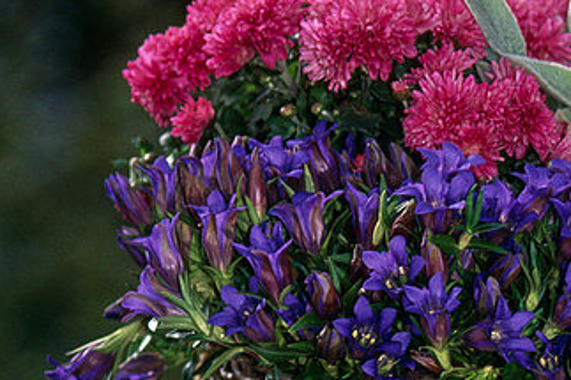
[request] Determine whether the pink chrysanthemum flower at (356, 29) is located at a distance greater than 0.6m from the camera. (yes/no)
[reply] yes
[request] Please verify whether the lens is less than 3m from pixel (331, 246). (yes/no)
[reply] yes
[request] What's the camera depth reading for pixel (455, 101)? Measure in meters. Just the number.
[reply] 1.31
[request] What depth would a depth sensor at the camera report for pixel (202, 114)? Measure in meters. Just the number.
[reply] 1.37
[request] How far back from the lens is pixel (391, 152)? Measure in meters. Just the number.
[reply] 1.31
[request] dist the pink chrysanthemum flower at (356, 29) to pixel (455, 101)? Measure in meters. Just the number.
[reply] 0.06
[request] How distant is pixel (391, 152) from pixel (202, 114)? Measure in meters. Just the number.
[reply] 0.11
